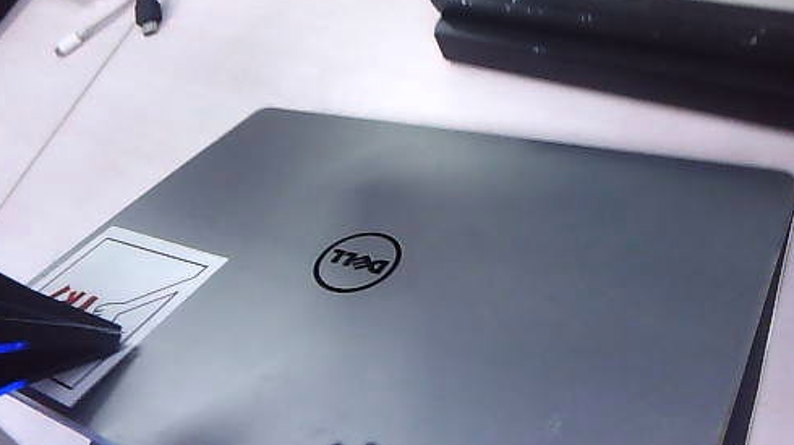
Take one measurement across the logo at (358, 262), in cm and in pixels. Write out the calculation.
True size ≈ 4.0 cm
Edge pixels: (314, 277), (400, 248)
Apparent size = sqrt((400 - 314)^2 + (277 - 248)^2) = 91 px
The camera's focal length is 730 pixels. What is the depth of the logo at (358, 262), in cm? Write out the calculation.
Depth = focal length * true size / apparent size = 730 * 4.0 / 91 = 32.1 cm
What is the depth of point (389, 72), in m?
0.481
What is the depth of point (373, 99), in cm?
47.5
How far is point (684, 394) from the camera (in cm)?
23.6
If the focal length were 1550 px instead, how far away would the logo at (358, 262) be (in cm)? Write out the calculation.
Depth = focal length * true size / apparent size = 1550 * 4.0 / 91 = 68.1 cm
